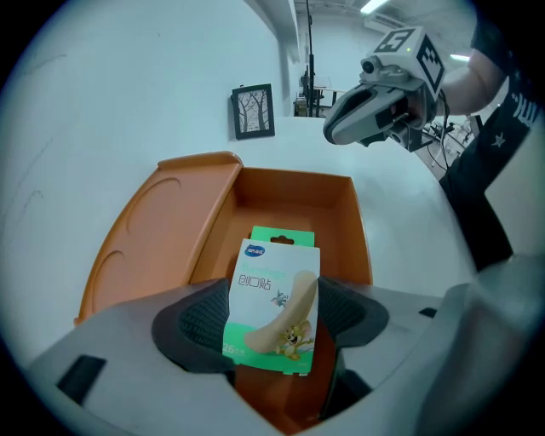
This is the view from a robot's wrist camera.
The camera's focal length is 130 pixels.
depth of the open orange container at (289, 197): 17 centimeters
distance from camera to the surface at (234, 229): 16 centimeters
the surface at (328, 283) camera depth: 8 centimeters
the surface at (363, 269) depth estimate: 9 centimeters
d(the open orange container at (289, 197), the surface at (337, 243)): 9 centimeters
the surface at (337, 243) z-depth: 15 centimeters
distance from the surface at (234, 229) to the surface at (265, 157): 19 centimeters
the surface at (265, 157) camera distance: 28 centimeters
